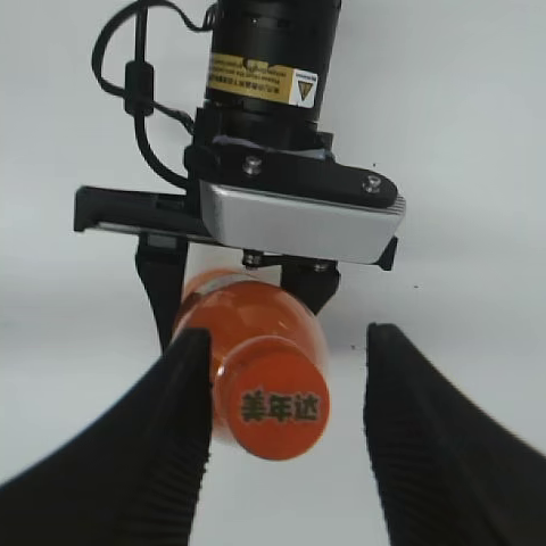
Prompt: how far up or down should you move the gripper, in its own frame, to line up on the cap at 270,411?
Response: Down by 3 cm

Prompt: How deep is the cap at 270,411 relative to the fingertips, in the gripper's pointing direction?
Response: 3 cm

